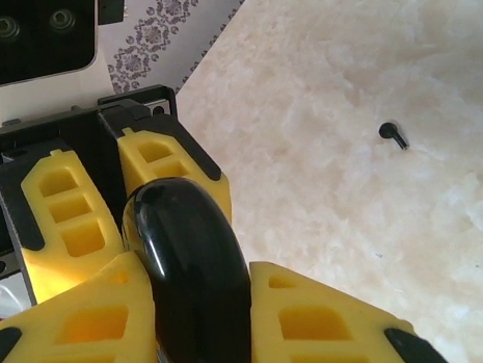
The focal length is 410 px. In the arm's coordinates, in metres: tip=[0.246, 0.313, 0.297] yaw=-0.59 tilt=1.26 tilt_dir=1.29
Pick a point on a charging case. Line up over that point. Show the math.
Charging case: at (190, 275)
Spot straight below the gripper: (205, 283)
Error right in the image ≈ 0.009 m, ignoring height (the point only appears left of the landing spot because of the viewpoint)
Error up in the image ≈ -0.003 m
Image right, in the arm's axes = (cos(yaw), sin(yaw)) = (cos(-0.59), sin(-0.59)) = (0.831, -0.556)
Image up, in the arm's axes = (-sin(yaw), cos(yaw)) = (0.556, 0.831)
Move = error right * image right + error up * image up = 0.009 * (0.831, -0.556) + (-0.003) * (0.556, 0.831) = (0.006, -0.007) m
Goal = tip + move = (0.246, 0.313) + (0.006, -0.007) = (0.252, 0.306) m
Length of the move = sqrt(0.006^2 + (-0.007)^2) = 0.009 m
Lined up before moving (within 0.02 m)? 0.009 < 0.02, so yes
